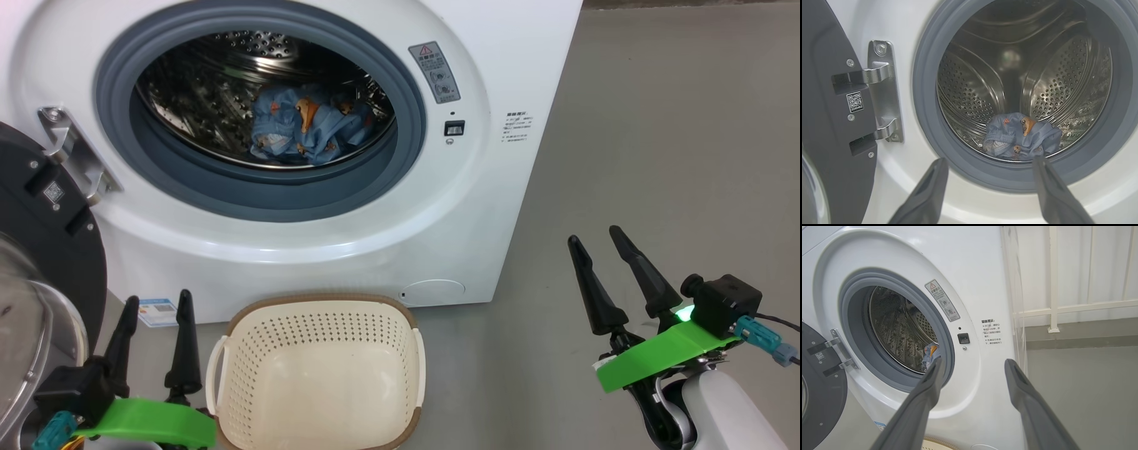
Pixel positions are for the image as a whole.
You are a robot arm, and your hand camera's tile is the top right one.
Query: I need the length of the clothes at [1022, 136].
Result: Approximately 15.5 centimetres
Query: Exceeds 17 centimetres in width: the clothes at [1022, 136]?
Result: No
